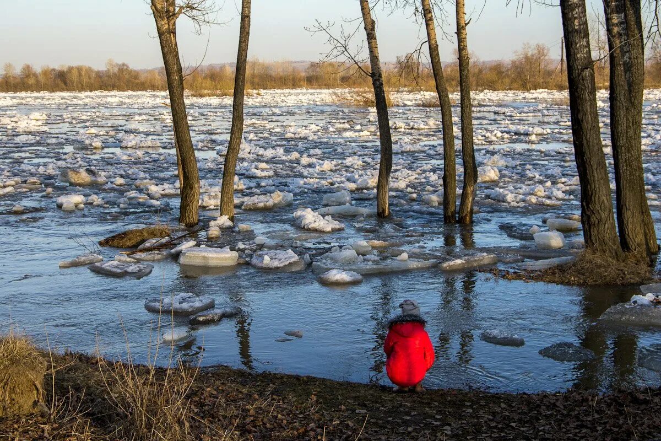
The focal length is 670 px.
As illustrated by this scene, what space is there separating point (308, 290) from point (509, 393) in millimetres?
3561

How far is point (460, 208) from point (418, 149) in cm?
1322

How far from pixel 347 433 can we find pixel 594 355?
2850 millimetres

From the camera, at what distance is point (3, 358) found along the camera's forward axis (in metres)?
4.06

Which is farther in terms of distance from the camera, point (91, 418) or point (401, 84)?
point (401, 84)

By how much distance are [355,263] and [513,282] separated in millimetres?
2128

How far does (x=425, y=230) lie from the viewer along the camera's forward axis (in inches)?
461

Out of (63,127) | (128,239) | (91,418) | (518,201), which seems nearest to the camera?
(91,418)

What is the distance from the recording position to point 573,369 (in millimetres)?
5605

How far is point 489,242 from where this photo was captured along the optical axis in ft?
34.9

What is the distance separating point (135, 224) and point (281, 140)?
17207mm

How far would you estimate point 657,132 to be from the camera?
2789 centimetres

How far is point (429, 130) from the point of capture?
3322cm

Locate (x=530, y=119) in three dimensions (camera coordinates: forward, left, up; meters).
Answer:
(38.84, -11.58, 5.86)

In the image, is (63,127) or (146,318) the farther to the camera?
(63,127)

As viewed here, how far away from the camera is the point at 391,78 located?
1252cm

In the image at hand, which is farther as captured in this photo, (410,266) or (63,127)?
(63,127)

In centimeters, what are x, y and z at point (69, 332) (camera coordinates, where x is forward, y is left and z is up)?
(655, 256, -110)

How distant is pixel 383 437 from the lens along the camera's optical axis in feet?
13.4

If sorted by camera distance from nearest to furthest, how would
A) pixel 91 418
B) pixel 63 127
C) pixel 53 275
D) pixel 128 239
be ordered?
pixel 91 418 < pixel 53 275 < pixel 128 239 < pixel 63 127

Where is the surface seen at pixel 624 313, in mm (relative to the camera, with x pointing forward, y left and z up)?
(6742, -2959, -940)

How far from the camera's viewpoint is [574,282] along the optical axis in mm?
8203

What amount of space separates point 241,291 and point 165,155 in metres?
16.3
